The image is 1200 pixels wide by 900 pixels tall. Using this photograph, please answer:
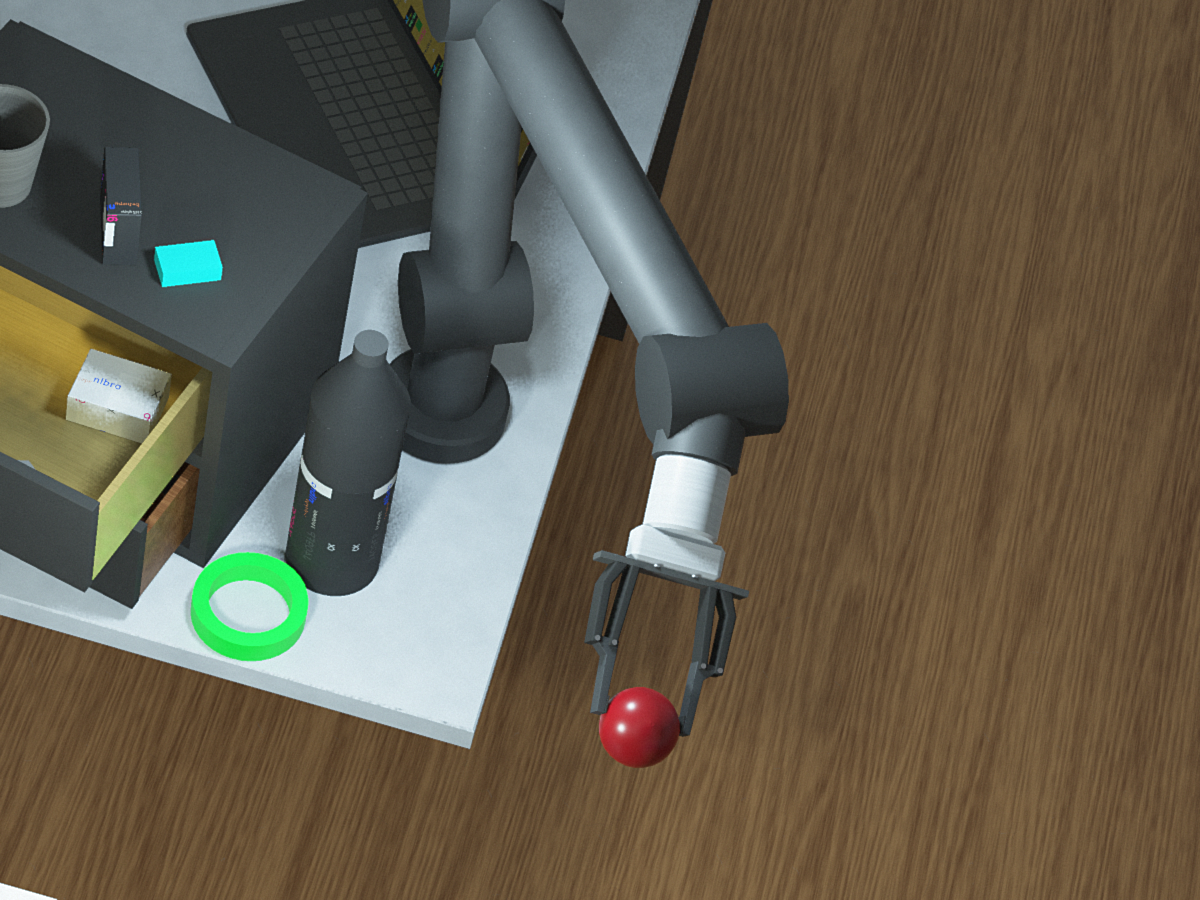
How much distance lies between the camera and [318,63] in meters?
3.781

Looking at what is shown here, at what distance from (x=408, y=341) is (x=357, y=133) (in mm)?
392

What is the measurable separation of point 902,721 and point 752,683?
7.15 inches

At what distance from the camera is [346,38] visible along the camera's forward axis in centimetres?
381.0

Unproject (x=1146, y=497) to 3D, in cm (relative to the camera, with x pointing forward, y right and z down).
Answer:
(458.8, 68.2, 5.9)

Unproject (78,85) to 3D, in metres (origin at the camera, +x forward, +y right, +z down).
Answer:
(3.328, -0.472, -0.330)

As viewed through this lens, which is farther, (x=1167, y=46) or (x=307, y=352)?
(x=1167, y=46)

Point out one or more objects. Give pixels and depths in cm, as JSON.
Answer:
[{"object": "block", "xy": [188, 263], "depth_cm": 319.5}]

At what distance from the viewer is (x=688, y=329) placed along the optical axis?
3073 mm

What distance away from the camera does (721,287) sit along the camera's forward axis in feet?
15.387

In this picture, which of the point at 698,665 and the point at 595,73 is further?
the point at 595,73

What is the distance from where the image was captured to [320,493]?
327.1cm

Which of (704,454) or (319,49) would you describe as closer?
(704,454)

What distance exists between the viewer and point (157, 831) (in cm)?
404.7

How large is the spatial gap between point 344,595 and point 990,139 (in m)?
1.818

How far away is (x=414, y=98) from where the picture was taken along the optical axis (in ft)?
12.380

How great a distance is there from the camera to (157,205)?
325.3 cm

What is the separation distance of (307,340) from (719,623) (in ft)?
1.699
